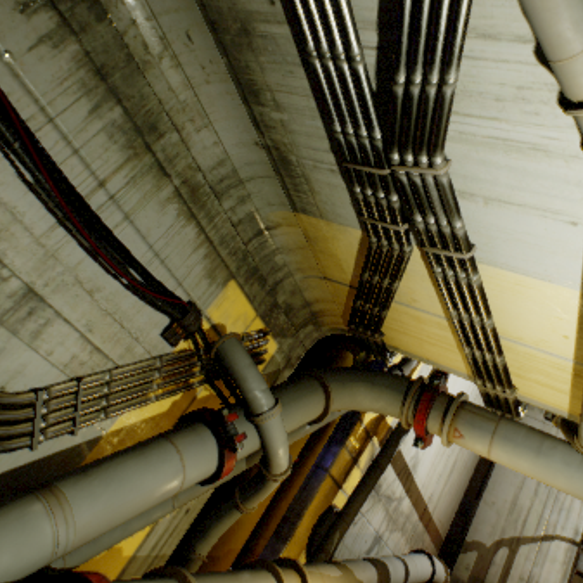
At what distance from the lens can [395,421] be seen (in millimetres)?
10273

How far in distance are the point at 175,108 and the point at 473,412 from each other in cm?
437

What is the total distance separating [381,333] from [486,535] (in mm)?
12480

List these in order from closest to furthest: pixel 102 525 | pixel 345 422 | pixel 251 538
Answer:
pixel 102 525
pixel 251 538
pixel 345 422

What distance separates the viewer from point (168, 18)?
156 inches

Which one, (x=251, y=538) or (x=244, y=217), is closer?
(x=244, y=217)

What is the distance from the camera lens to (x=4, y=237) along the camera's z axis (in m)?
3.82

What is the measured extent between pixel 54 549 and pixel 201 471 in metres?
1.23

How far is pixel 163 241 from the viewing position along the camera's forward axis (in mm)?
4801

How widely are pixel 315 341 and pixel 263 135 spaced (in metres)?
3.21

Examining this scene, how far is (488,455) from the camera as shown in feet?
19.5

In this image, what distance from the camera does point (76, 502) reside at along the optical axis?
409cm

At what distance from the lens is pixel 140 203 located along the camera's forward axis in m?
4.51

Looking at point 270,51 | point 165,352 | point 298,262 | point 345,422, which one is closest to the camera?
point 270,51

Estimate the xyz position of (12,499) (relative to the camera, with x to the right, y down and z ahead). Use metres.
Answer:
(-1.73, 1.30, 3.98)

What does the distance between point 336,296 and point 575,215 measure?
3357mm

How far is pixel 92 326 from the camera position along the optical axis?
4544mm

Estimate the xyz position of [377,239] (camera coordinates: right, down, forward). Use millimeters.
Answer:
(767, -462, 4713)

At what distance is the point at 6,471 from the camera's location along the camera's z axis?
439 cm

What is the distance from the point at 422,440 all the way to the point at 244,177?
3.67 meters

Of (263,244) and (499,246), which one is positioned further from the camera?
(263,244)

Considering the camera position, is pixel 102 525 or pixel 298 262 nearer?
pixel 102 525

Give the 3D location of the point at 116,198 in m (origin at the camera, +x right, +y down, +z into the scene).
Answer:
(-1.26, -0.72, 4.34)
